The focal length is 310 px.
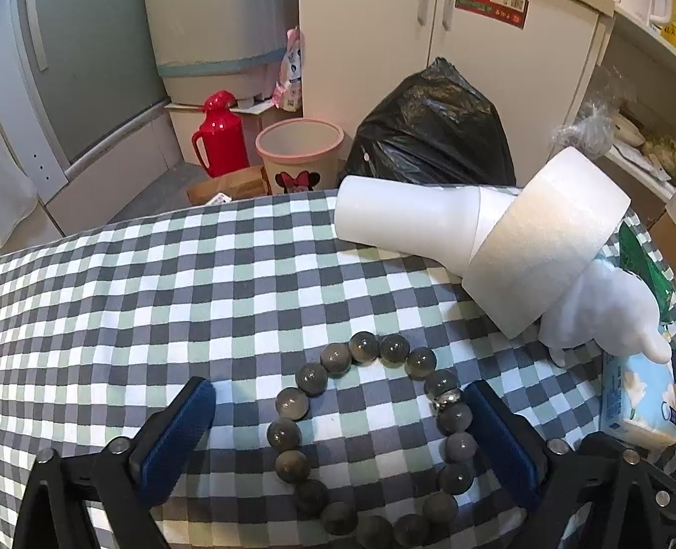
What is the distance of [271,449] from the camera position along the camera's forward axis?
9.2cm

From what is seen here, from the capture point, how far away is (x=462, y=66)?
20.48 inches

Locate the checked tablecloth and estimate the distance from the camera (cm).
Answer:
[151, 292], 12.9 cm

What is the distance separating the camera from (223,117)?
27.69 inches

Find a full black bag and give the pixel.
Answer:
(429,123)

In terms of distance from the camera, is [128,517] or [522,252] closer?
[128,517]

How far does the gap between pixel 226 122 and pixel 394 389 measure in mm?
817

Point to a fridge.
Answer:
[76, 54]

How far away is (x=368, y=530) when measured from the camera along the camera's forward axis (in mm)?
72

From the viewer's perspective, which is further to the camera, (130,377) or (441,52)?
(441,52)

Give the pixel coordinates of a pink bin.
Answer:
(300,153)

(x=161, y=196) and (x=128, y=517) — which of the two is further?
(x=161, y=196)

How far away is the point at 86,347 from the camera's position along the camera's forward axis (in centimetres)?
10.8

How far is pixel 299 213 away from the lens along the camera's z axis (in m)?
0.162

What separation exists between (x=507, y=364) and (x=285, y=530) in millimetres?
109

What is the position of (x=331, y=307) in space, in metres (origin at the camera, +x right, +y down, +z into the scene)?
(-0.003, 0.014, 0.130)

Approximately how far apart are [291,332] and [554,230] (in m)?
0.102

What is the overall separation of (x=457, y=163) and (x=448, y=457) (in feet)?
1.961

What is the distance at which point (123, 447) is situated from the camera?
0.059 meters

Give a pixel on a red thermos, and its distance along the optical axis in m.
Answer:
(218, 133), 0.712 m

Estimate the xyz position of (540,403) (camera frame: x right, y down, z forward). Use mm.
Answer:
(86, 53, 101)

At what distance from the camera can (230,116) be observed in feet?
2.344
